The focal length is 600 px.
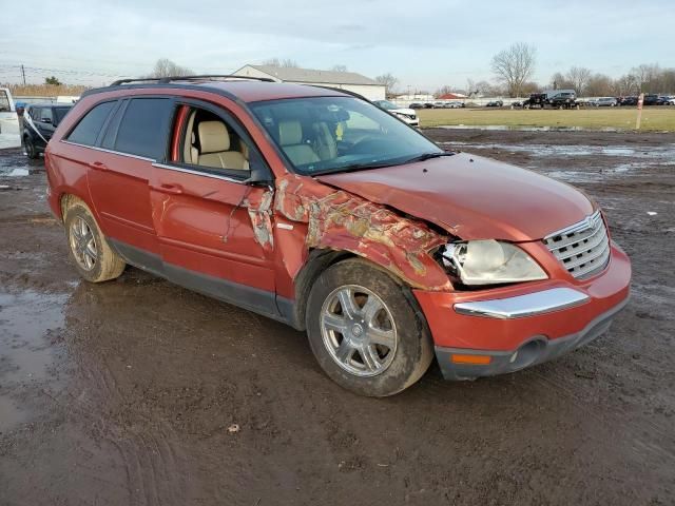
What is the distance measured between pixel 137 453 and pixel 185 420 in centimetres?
36

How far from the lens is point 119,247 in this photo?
5117 millimetres

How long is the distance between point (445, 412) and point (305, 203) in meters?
1.42

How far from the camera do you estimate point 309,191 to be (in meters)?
3.48

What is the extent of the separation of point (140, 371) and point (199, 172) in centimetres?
139

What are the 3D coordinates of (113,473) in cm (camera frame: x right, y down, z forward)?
(-107, 106, 285)

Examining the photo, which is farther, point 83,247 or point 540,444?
point 83,247

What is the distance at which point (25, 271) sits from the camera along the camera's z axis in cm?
619

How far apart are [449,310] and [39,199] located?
9.95m

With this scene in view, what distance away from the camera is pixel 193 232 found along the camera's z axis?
13.7 feet

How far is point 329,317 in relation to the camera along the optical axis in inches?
138

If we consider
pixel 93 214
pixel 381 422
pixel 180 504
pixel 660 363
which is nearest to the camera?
pixel 180 504

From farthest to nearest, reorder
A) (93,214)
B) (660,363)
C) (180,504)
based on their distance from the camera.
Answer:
(93,214) > (660,363) > (180,504)

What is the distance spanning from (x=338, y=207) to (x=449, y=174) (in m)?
0.84

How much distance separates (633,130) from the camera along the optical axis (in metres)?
26.1

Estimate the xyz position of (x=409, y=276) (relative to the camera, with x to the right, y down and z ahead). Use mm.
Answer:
(366, 120, 3021)

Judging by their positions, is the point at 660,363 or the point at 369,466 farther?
the point at 660,363

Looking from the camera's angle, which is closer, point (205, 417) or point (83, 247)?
point (205, 417)

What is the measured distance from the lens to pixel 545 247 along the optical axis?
10.2 feet

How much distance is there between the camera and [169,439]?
3125 mm

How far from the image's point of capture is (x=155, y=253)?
4.62m

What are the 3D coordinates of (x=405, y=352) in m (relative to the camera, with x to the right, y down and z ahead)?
(0.36, 0.53, 3.19)

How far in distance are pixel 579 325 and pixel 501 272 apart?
1.71 feet
